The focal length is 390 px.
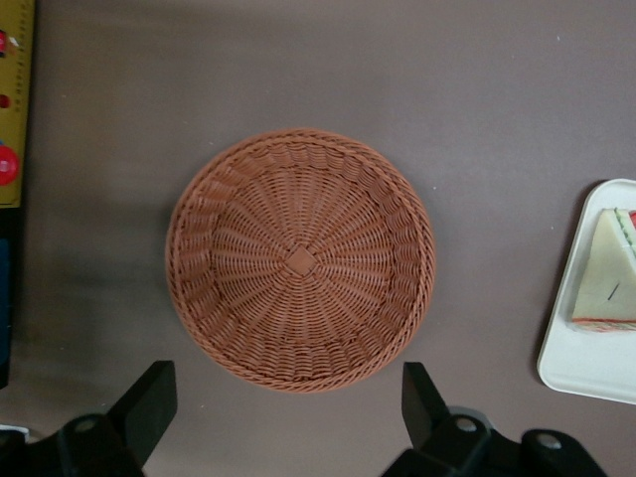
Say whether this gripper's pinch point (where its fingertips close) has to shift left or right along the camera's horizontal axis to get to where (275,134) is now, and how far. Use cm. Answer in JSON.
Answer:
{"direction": "left", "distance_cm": 3.4}

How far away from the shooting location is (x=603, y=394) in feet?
1.60

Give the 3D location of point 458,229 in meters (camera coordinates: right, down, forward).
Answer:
(0.165, -0.018, 0.462)

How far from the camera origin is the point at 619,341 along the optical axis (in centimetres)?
47.7

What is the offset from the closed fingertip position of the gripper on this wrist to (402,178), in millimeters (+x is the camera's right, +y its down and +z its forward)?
(97, -120, 235)

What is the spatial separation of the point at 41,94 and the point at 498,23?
0.53 meters

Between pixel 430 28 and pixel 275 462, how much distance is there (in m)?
0.58

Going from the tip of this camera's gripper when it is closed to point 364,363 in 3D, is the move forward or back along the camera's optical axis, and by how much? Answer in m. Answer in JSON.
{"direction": "forward", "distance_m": 0.280}

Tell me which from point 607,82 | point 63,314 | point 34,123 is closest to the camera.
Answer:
point 607,82

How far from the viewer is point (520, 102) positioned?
0.43 meters

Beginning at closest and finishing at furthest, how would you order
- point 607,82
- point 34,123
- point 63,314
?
1. point 607,82
2. point 34,123
3. point 63,314

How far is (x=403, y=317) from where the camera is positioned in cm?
43.5

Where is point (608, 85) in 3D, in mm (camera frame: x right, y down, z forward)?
(322, -176, 428)

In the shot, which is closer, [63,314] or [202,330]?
[202,330]

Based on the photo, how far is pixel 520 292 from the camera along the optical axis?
473 mm

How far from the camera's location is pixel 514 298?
0.47 m

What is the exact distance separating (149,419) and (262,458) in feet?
1.53

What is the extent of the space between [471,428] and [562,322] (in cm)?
45.8

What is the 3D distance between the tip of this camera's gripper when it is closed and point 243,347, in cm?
32.1

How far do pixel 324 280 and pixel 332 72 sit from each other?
242 millimetres

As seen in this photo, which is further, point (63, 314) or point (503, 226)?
point (63, 314)

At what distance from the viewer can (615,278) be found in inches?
17.62

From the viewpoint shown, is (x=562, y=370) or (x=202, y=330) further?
(x=562, y=370)

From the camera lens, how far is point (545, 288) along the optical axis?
471 millimetres

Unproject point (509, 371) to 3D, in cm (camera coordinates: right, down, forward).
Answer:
(24.1, 16.3, 49.1)

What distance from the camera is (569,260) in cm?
45.8

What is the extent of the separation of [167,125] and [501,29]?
1.293 feet
